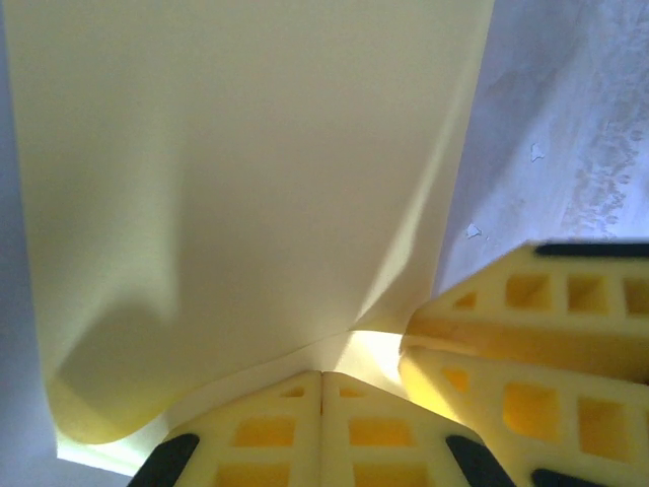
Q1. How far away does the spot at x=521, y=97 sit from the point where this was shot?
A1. I'd estimate 13.4 cm.

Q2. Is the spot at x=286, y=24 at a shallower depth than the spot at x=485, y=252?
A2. Yes

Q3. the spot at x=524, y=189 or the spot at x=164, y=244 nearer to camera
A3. The spot at x=164, y=244 is closer to the camera.

